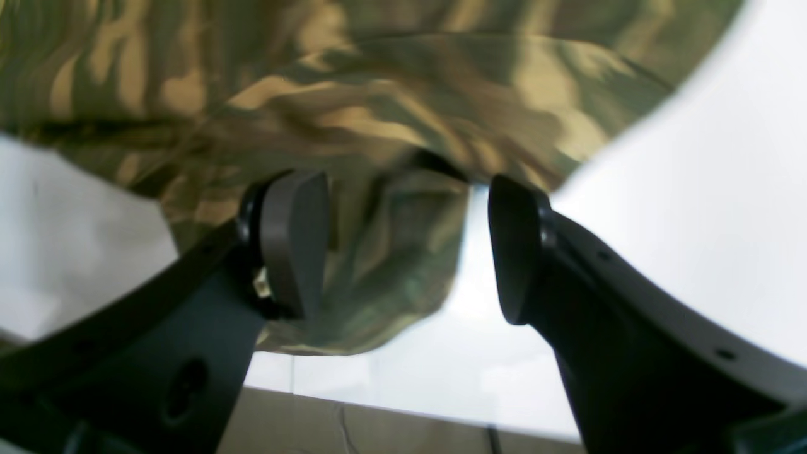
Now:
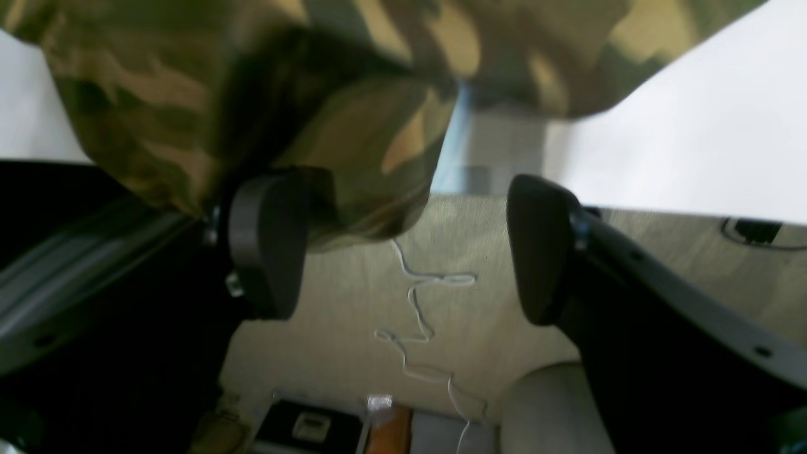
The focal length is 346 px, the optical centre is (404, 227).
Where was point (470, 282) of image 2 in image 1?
hidden
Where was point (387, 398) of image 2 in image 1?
out of view
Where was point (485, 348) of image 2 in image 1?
out of view
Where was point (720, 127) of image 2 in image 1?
[483, 384]
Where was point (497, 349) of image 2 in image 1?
out of view
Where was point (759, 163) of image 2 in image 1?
[506, 403]
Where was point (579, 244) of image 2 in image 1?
on the gripper
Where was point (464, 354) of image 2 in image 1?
out of view
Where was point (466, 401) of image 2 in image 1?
out of view
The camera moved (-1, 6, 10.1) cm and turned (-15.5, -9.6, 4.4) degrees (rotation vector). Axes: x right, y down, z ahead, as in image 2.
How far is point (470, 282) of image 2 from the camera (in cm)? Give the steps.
In image 1: hidden, so can't triangulate
Estimated depth ~ 106.3 cm
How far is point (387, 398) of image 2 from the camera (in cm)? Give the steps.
In image 1: out of view, so can't triangulate
Estimated depth ~ 154.9 cm
